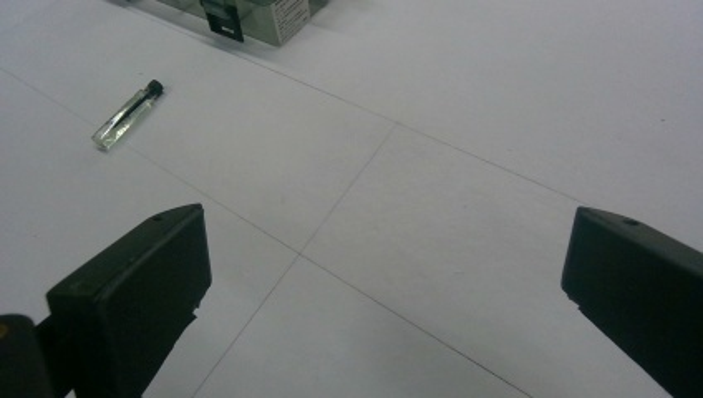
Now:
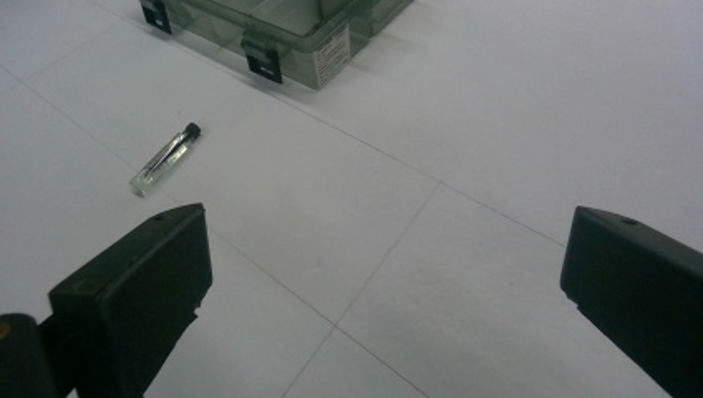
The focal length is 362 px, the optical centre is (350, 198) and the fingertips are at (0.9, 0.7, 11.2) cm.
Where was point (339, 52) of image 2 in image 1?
[297, 8]
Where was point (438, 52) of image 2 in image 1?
[395, 10]
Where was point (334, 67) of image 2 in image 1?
[293, 23]
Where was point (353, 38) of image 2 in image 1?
out of view
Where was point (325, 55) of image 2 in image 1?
[284, 10]
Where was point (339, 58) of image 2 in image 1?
[298, 15]
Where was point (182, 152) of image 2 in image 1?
[145, 108]
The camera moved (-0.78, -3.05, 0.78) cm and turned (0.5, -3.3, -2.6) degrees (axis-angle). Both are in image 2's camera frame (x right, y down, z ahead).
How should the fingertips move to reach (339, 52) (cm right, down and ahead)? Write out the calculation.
Match in image 1: (297, 8)
Lens distortion: small
With the camera's turn undone = (297, 8) rotated by (-0.5, 3.3, 2.6) degrees = (327, 11)
Disparity in y = 11 − 52 = -41 px
Pixels from centre = 11 − 198 = -187 px
Depth = (focal length × move down − pixels from centre × move ahead) / disparity = (362 × (-3.05) − (-187) × 0.78) / (-41) = (-1104.1 − (-145.86)) / (-41) = -958.24 / (-41) = 23.4 cm
Right of the camera = (x − centre x) × depth / focal length = (339 − 350) × 23.4 / 362 = -0.7 cm
Down from the camera = (y − centre y) × depth / focal length = (52 − 198) × 23.4 / 362 = -9.4 cm
Offset = (right, down, depth) − fingertips = (-0.7, -9.4, 23.4) − (0.9, 0.7, 11.2) = (-1.6, -10.1, 12.2) cm
Would the fingertips close on that exact spot? no
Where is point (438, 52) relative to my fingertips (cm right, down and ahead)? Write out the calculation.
Match in image 1: (395, 10)
Lens distortion: small
With the camera's turn undone = (395, 10) rotated by (-0.5, 3.3, 2.6) degrees = (425, 15)
Disparity in y = 15 − 52 = -37 px
Pixels from centre = 15 − 198 = -183 px
Depth = (focal length × move down − pixels from centre × move ahead) / disparity = (362 × (-3.05) − (-183) × 0.78) / (-37) = (-1104.1 − (-142.74)) / (-37) = -961.36 / (-37) = 26.0 cm
Right of the camera = (x − centre x) × depth / focal length = (438 − 350) × 26.0 / 362 = 6.3 cm
Down from the camera = (y − centre y) × depth / focal length = (52 − 198) × 26.0 / 362 = -10.5 cm
Offset = (right, down, depth) − fingertips = (6.3, -10.5, 26.0) − (0.9, 0.7, 11.2) = (5.4, -11.2, 14.8) cm
Would the fingertips close on that exact spot? no
